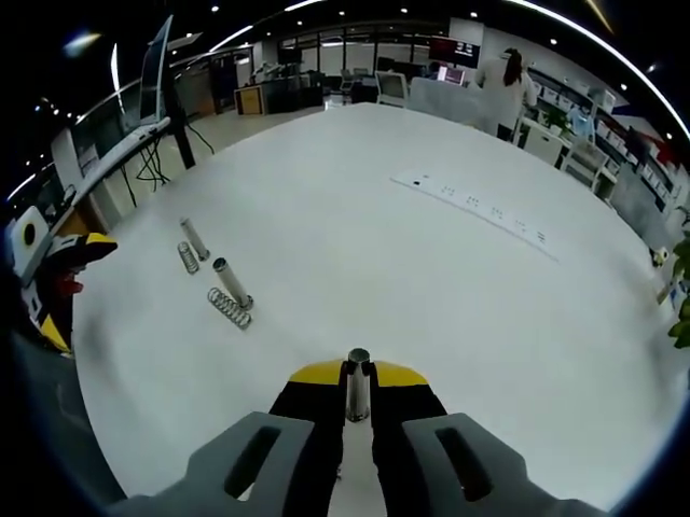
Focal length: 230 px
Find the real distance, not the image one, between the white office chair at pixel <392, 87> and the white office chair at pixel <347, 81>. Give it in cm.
357.3 cm
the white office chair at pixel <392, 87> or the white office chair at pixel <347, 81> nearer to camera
The white office chair at pixel <392, 87>
